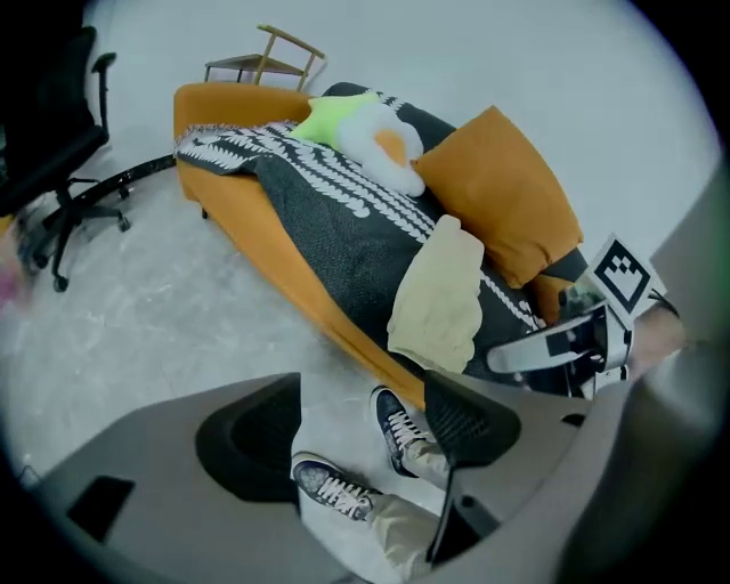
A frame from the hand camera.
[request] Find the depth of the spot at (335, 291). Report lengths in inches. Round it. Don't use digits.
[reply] Eight inches.
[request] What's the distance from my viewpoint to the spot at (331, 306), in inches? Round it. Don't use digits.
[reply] Nine inches.
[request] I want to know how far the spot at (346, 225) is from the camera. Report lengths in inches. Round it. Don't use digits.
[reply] Ten inches.
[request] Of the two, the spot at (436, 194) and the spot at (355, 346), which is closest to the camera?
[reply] The spot at (355, 346).
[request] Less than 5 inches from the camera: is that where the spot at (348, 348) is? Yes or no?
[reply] No.
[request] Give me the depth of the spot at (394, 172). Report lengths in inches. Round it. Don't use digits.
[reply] Seventeen inches.
